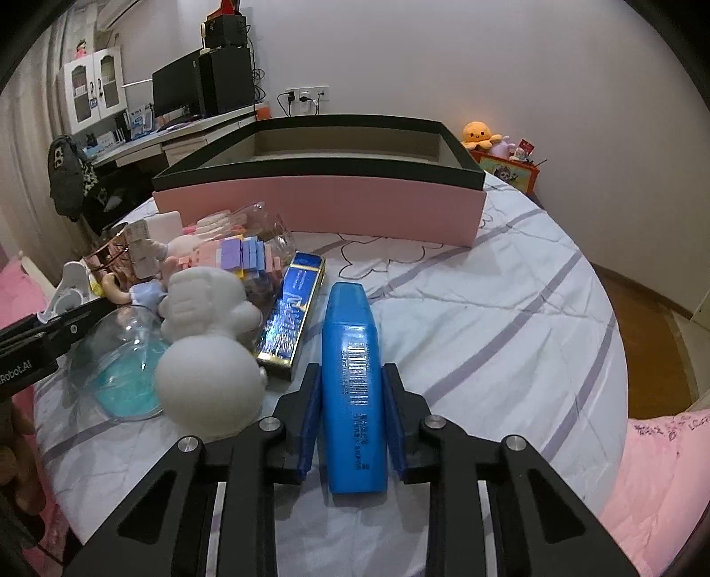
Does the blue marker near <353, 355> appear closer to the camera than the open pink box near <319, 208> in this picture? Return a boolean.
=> true
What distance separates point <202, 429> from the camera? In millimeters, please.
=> 89 mm
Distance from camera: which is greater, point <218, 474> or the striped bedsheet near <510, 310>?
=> the striped bedsheet near <510, 310>
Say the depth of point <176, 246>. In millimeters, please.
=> 143 mm
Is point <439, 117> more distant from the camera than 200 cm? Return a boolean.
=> false
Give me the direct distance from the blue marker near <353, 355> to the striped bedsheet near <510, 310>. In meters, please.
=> 0.104 m
